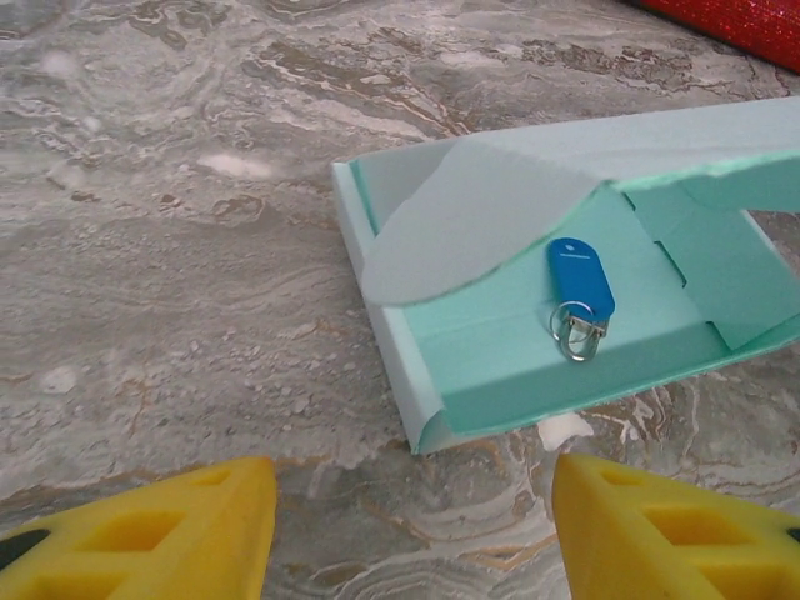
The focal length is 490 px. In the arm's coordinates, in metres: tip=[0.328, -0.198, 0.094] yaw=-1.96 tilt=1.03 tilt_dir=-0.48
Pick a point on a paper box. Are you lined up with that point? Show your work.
Paper box: pixel (500, 355)
Going straight down, the gripper lands at: (376, 538)
Error right in the picture ≈ 0.046 m
Error up in the picture ≈ 0.067 m
Picture right, in the arm's axes = (cos(yaw), sin(yaw)) = (cos(-1.96), sin(-1.96)) = (-0.379, -0.925)
Picture up, in the arm's axes = (-sin(yaw), cos(yaw)) = (0.925, -0.379)
Move = error right × picture right + error up × picture up = 0.046 × (-0.379, -0.925) + 0.067 × (0.925, -0.379) = (0.045, -0.068) m
New position = tip + move = (0.328, -0.198) + (0.045, -0.068) = (0.373, -0.266) m
Length of the move = √(0.045² + (-0.068)²) = 0.082 m
Lined up (within 0.02 m)? 0.082 ≥ 0.02, so no
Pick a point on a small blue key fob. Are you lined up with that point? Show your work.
Small blue key fob: pixel (583, 275)
Going straight down, the gripper lands at: (376, 538)
Error right in the picture ≈ 0.082 m
Error up in the picture ≈ 0.101 m
Picture right, in the arm's axes = (cos(yaw), sin(yaw)) = (cos(-1.96), sin(-1.96)) = (-0.379, -0.925)
Picture up, in the arm's axes = (-sin(yaw), cos(yaw)) = (0.925, -0.379)
Move = error right × picture right + error up × picture up = 0.082 × (-0.379, -0.925) + 0.101 × (0.925, -0.379) = (0.062, -0.114) m
New position = tip + move = (0.328, -0.198) + (0.062, -0.114) = (0.390, -0.312) m
Length of the move = √(0.062² + (-0.114)²) = 0.130 m
Lined up (within 0.02 m)? 0.130 ≥ 0.02, so no
